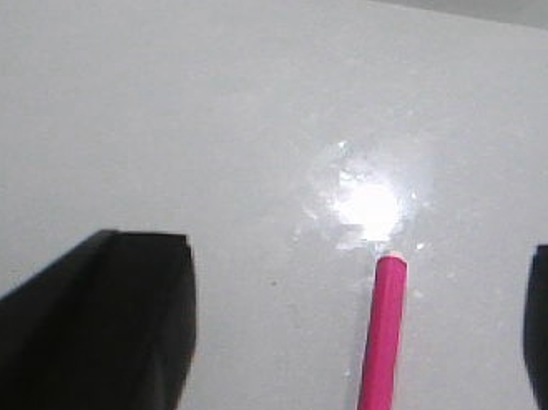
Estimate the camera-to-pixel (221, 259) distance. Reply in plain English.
Roughly 44.6 centimeters from the viewpoint.
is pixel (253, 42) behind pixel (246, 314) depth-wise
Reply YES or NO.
YES
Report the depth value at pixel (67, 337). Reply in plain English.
I'd estimate 9.7 centimeters.
